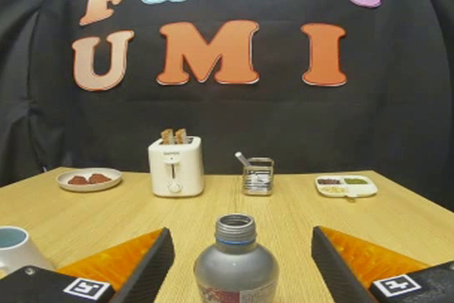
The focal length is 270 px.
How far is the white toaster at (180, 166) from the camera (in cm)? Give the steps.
Actual size ~ 15.0 cm
Edge pixels: (149, 169), (202, 165)
Apparent size = sqrt((202 - 149)**2 + (169 - 165)**2) = 53 px
Distance from the camera = focal length * actual size / apparent size = 270 * 15.0 / 53 = 76.4 cm
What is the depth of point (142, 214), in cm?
61.8
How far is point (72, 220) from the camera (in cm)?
53.6
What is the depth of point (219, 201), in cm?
72.3
